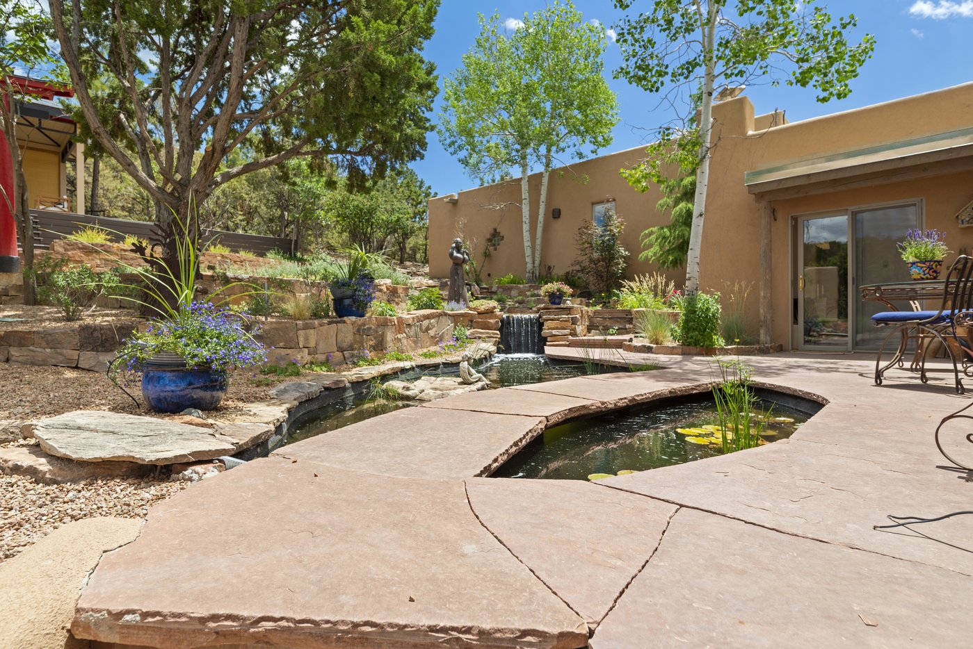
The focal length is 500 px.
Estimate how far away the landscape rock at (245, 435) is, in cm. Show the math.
Edge pixels: (217, 436), (275, 430)
Actual size ≈ 30.9 cm
Size in pixels = √((275 − 217)² + (436 − 430)²) = 58 px
Depth = focal length × actual size ÷ size in pixels = 500 × 30.9 ÷ 58 = 266.4 cm
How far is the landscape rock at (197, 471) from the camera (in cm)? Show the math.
Edge pixels: (171, 475), (224, 469)
Actual size ≈ 23.3 cm
Size in pixels = √((224 − 171)² + (475 − 469)²) = 53 px
Depth = focal length × actual size ÷ size in pixels = 500 × 23.3 ÷ 53 = 219.8 cm
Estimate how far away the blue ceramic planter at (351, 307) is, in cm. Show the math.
Edge pixels: (334, 311), (365, 310)
Actual size ≈ 40.1 cm
Size in pixels = √((365 − 334)² + (311 − 310)²) = 31 px
Depth = focal length × actual size ÷ size in pixels = 500 × 40.1 ÷ 31 = 646.8 cm
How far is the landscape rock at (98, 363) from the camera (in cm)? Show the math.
Edge pixels: (78, 357), (113, 358)
Actual size ≈ 32.5 cm
Size in pixels = √((113 − 78)² + (358 − 357)²) = 35 px
Depth = focal length × actual size ÷ size in pixels = 500 × 32.5 ÷ 35 = 464.3 cm
